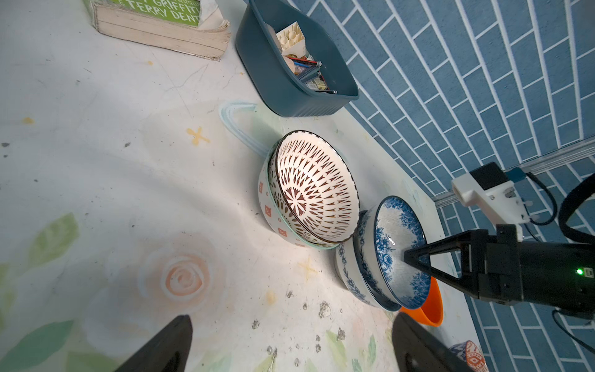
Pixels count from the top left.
The lateral move that lines the hand up with the grey-green bowl @ (267, 206) is 2.2 cm left.
The along-axis distance from the fingertips to the grey-green bowl @ (267, 206) works out to 10.5 cm.
